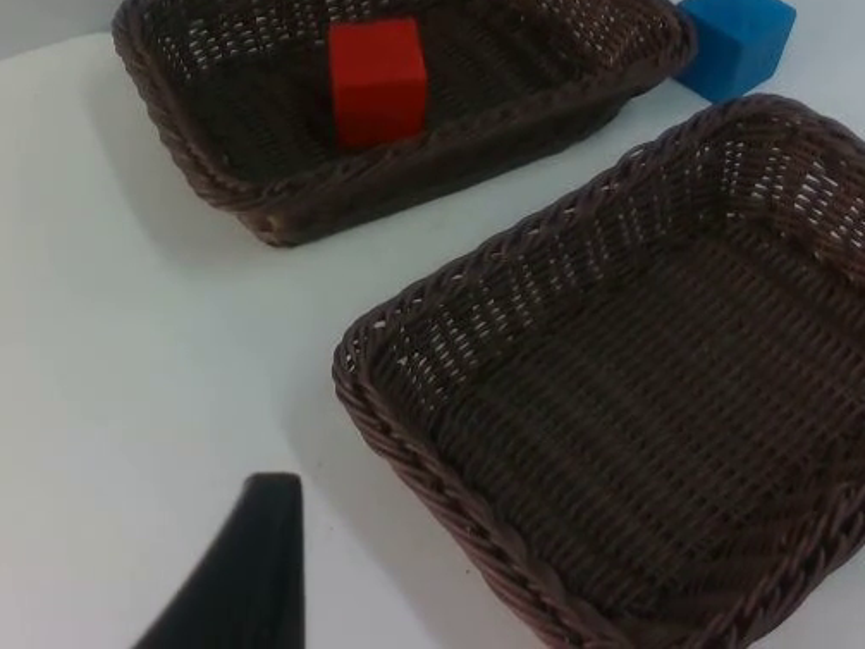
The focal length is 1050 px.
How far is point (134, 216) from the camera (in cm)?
59.8
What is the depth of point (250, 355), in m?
0.533
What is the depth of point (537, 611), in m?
0.381
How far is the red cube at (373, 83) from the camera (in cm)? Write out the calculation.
Real size ≈ 5.0 cm
Edge pixels: (332, 87), (426, 79)
Size in the image = sqrt((426 - 332)^2 + (87 - 79)^2) = 94 px
Depth = focal length * real size / size in the image = 1050 * 5.0 / 94 = 55.9 cm
